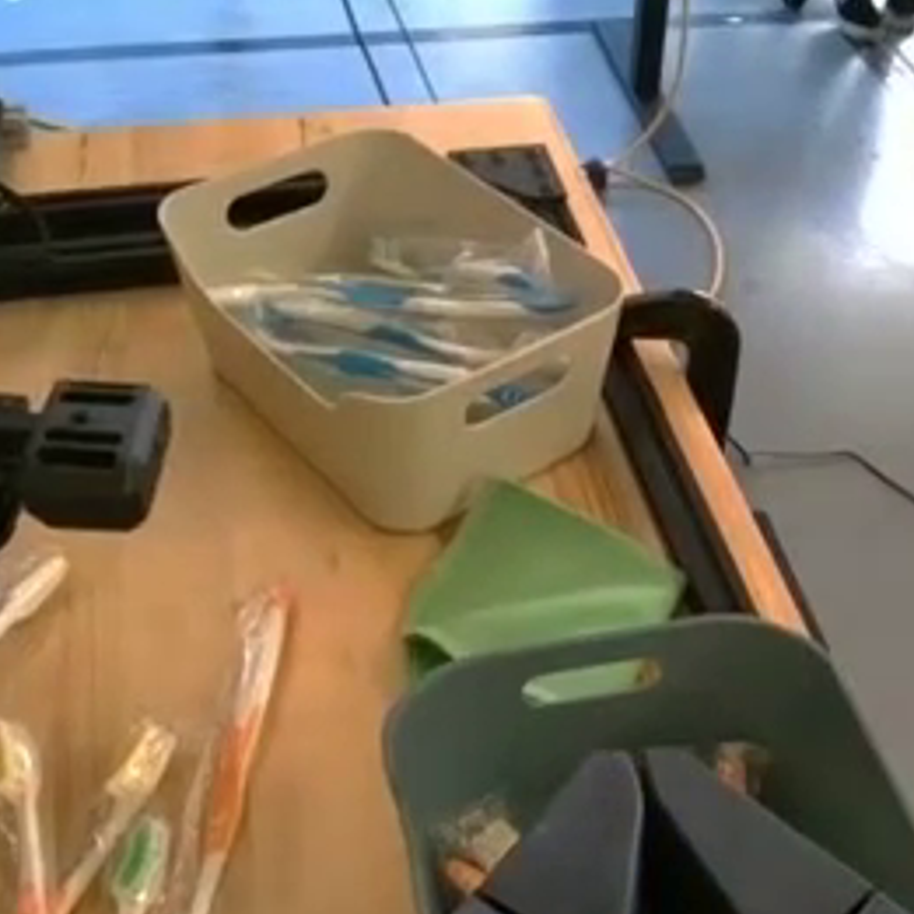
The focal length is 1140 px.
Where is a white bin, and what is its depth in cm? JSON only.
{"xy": [400, 316], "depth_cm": 51.0}
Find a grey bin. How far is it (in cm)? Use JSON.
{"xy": [625, 709], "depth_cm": 37.7}
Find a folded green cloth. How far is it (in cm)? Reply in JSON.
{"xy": [541, 569], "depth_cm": 46.7}
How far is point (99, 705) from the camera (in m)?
0.429
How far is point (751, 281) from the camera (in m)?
2.136
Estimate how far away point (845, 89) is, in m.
2.707
